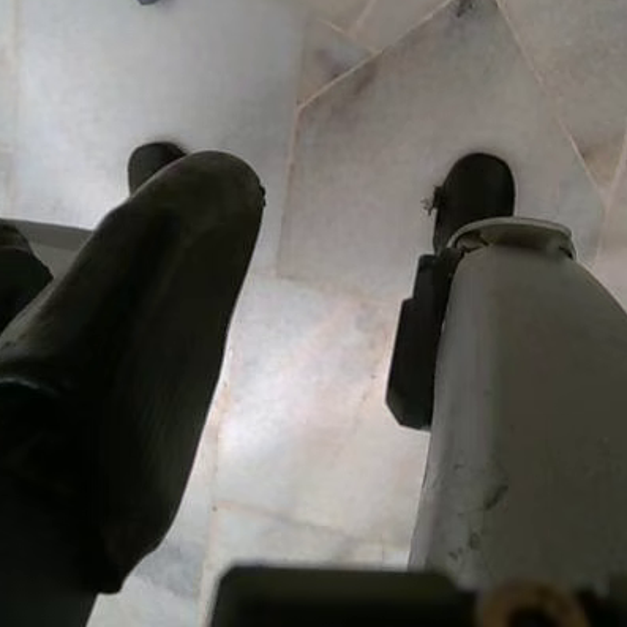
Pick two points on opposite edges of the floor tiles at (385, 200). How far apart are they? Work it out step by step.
Real span ≈ 29.7 cm
Edges: (279, 259), (553, 109)
Span in the image = sqrt((553 - 279)^2 + (259 - 109)^2) = 312 px
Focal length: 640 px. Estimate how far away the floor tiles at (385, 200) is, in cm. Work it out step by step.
Depth = focal length * real span / span in the image = 640 * 29.7 / 312 = 60.9 cm
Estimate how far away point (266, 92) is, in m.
0.60
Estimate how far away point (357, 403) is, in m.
0.66
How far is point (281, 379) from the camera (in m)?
0.65
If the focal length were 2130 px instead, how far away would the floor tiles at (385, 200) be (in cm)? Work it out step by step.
Depth = focal length * real span / span in the image = 2130 * 29.7 / 312 = 202.8 cm
